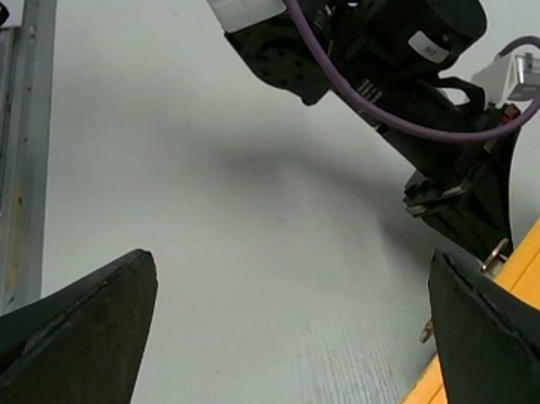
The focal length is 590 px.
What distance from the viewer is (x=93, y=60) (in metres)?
0.641

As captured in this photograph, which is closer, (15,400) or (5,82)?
(15,400)

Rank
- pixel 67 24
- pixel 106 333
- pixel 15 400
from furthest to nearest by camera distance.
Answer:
pixel 67 24, pixel 106 333, pixel 15 400

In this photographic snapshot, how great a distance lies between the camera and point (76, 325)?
4.07 inches

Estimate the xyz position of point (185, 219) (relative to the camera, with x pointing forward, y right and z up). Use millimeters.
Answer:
(528, -74, -16)

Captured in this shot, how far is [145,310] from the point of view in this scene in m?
0.144

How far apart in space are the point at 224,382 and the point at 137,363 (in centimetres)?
32.4

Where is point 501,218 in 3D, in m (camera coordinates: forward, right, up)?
(0.450, 0.184, -0.013)

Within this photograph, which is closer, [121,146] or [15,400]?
[15,400]

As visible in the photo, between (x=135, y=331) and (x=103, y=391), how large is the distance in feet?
0.070

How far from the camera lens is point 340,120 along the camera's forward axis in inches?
23.27

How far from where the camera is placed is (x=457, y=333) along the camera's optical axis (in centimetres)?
12.2

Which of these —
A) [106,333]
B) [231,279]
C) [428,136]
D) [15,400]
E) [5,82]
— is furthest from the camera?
[5,82]

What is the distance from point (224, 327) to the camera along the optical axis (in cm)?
47.2

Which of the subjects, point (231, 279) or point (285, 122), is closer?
point (231, 279)

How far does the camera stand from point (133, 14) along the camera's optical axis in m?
0.683

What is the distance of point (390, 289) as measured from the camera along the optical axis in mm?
487

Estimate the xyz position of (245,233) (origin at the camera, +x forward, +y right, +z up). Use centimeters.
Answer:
(52.0, -2.1, -2.8)

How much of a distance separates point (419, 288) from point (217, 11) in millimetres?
274

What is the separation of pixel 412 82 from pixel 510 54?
0.100 m

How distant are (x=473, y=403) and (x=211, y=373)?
1.197ft

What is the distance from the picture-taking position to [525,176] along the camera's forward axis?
1.804 feet

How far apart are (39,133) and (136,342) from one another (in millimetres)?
504
